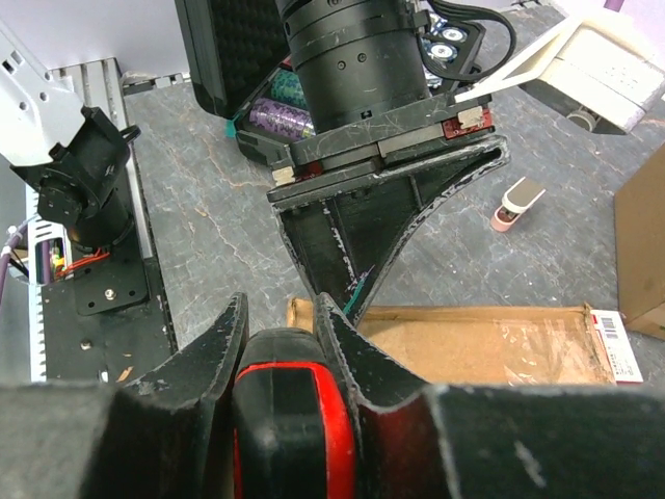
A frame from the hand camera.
Input: Length of the straight line joining the spot at pixel [456, 125] and the spot at pixel [638, 406]? Use cm. A rough figure will do. Just the number.
Output: 17
Input: For the spot at pixel [456, 125] and the spot at pixel [595, 253], whose distance to the camera is larger?
Output: spot at pixel [595, 253]
Input: Need depth of the spot at pixel [638, 406] from the camera. Use cm. A rough figure will do. Just the number.
Output: 4
Input: Taking depth into account, what's the distance between the spot at pixel [475, 49] and the spot at pixel [595, 253]? Use cm. A rough figure will do. Just the number.
Output: 30
